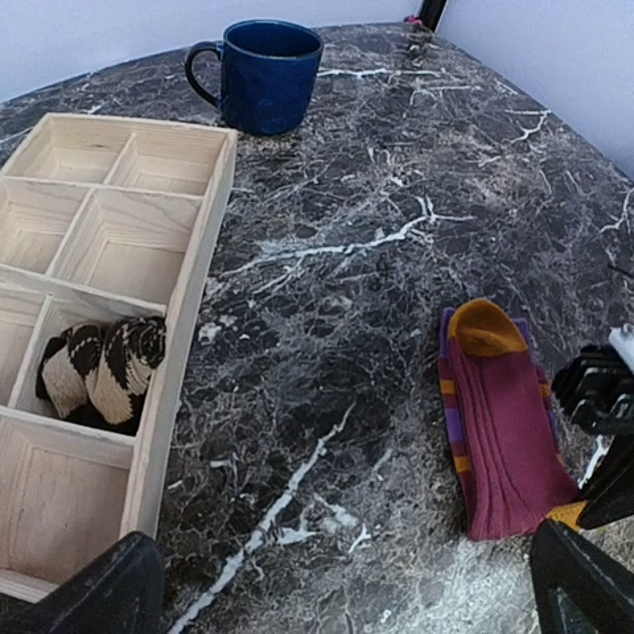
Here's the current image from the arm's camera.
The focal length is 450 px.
### To put the sock seen at (514,478) at the image centre by sliding the object itself, should it move left or right?
left

### If this image were rotated 180 degrees, on which side of the sock seen at (514,478) would the dark blue mug be, right or left?
right

